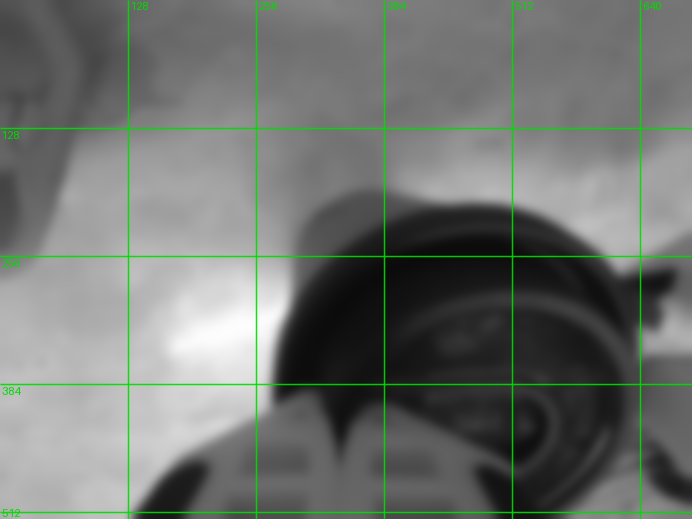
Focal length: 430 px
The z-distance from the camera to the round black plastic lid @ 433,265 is 8 centimeters.
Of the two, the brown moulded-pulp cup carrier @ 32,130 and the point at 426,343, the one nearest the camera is the point at 426,343.
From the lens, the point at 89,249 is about 18 centimeters away.
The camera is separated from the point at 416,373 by 9 centimeters.
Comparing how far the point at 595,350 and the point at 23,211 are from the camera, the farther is the point at 23,211.
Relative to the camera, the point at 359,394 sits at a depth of 8 centimeters.
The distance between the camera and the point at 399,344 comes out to 8 centimeters.
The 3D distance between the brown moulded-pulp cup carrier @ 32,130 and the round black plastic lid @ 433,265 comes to 13 centimeters.
